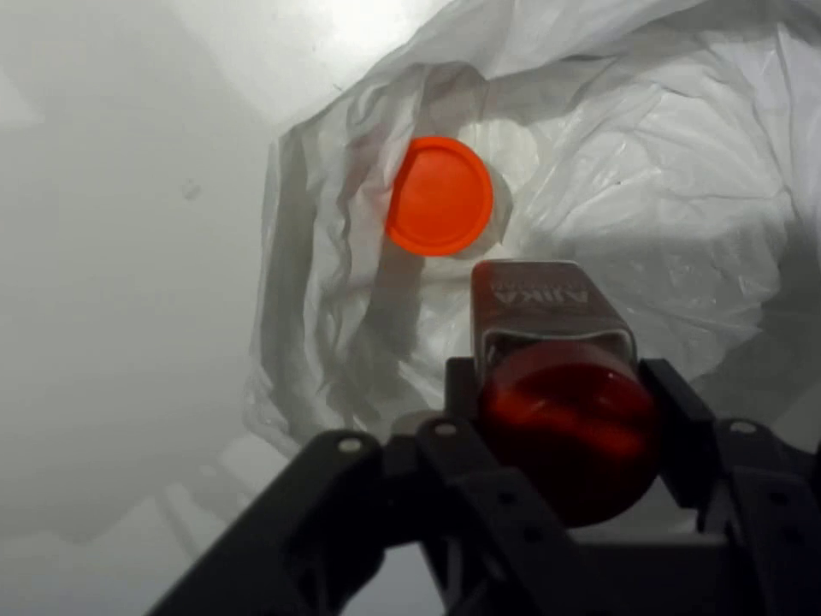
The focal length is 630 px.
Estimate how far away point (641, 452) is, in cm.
14.3
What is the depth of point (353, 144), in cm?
22.8
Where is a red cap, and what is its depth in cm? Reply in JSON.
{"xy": [440, 206], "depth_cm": 26.7}
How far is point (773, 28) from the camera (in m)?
0.270
